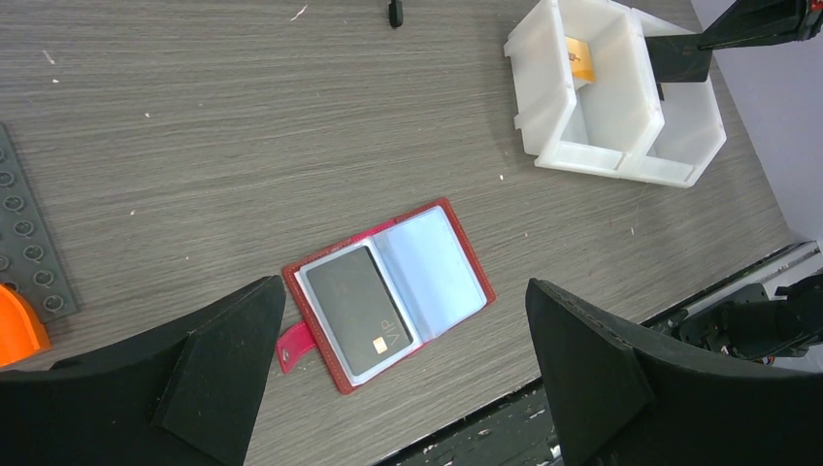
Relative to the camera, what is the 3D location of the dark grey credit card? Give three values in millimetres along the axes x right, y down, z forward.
[-40, 56, 318]
